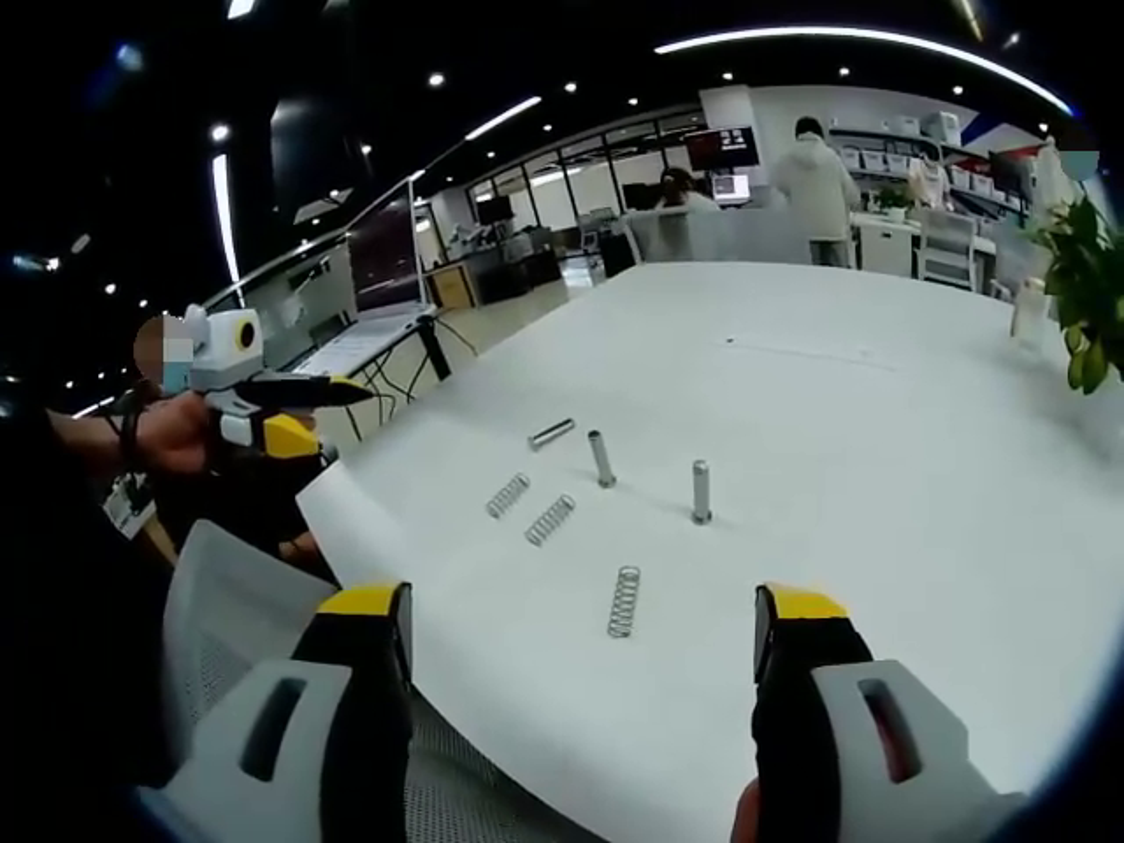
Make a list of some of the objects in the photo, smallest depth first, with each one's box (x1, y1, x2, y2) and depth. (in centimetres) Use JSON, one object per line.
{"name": "metal spring", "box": [608, 566, 641, 638], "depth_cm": 25.9}
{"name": "metal pin", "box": [692, 460, 713, 525], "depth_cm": 28.1}
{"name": "metal spring", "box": [525, 495, 576, 546], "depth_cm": 32.6}
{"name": "metal pin", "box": [588, 430, 616, 488], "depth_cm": 34.5}
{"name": "metal spring", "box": [485, 472, 530, 518], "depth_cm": 38.4}
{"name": "black monitor", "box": [685, 126, 760, 172], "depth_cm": 236.7}
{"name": "black monitor", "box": [478, 197, 515, 225], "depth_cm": 462.2}
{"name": "black monitor", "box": [622, 183, 662, 211], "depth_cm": 462.9}

